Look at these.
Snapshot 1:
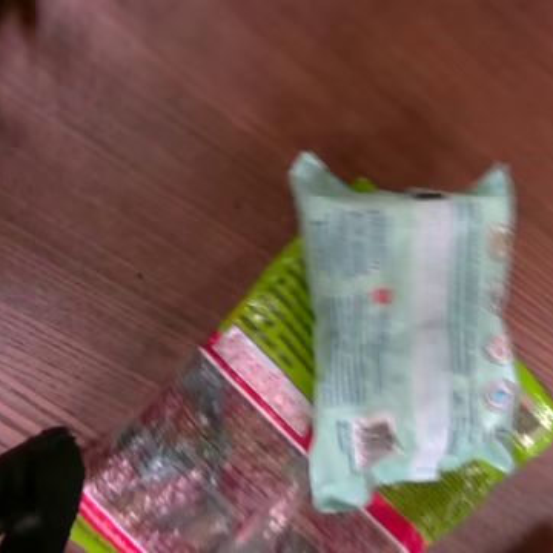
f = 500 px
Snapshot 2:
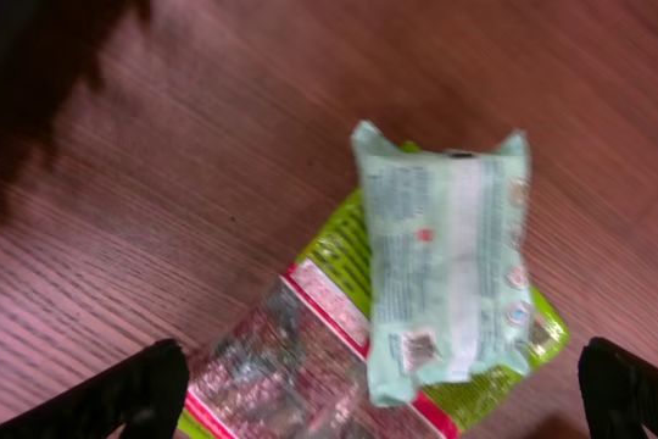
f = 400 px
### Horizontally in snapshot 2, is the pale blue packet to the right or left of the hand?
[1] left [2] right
[2]

